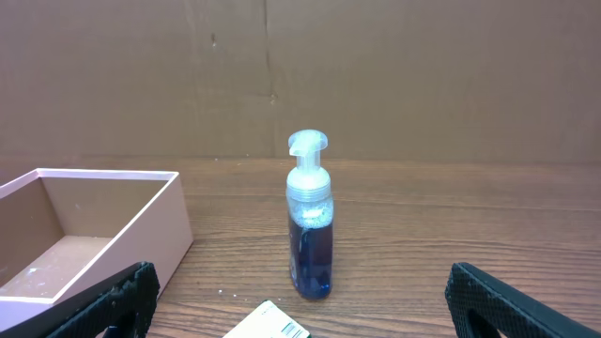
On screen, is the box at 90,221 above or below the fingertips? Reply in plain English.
In the camera image, the box at 90,221 is above the fingertips.
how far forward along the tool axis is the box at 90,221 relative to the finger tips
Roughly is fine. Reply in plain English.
Approx. 27 cm.
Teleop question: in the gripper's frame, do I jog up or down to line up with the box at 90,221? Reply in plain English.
The gripper should go down.
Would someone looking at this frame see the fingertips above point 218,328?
Yes.
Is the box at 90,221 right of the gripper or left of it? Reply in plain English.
Should be left.
